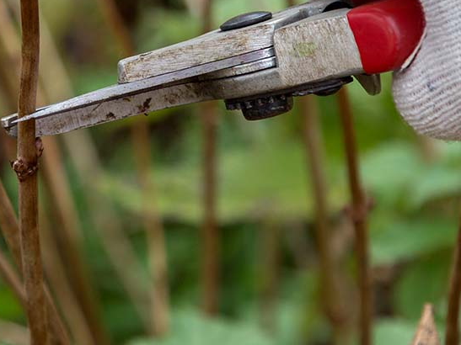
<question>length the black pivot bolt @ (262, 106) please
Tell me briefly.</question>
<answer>Around 0.019 meters long.</answer>
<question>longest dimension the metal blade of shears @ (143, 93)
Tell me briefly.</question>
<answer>I'd guess 0.082 meters.</answer>
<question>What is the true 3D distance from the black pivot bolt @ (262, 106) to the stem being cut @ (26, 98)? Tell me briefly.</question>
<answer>About 0.070 meters.</answer>
